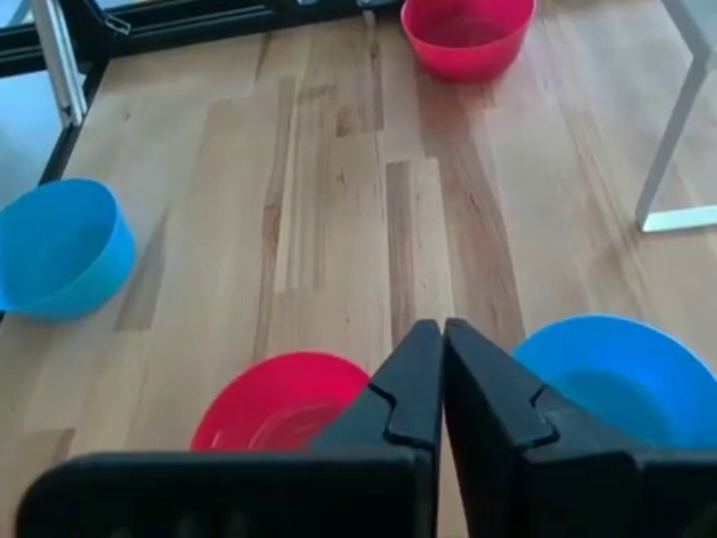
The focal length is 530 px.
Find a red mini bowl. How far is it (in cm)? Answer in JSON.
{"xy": [467, 13], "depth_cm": 51.5}
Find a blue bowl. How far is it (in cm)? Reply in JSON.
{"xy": [51, 256], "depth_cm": 44.5}
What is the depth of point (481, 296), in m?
0.37
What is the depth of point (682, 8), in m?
0.26
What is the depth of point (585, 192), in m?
0.40
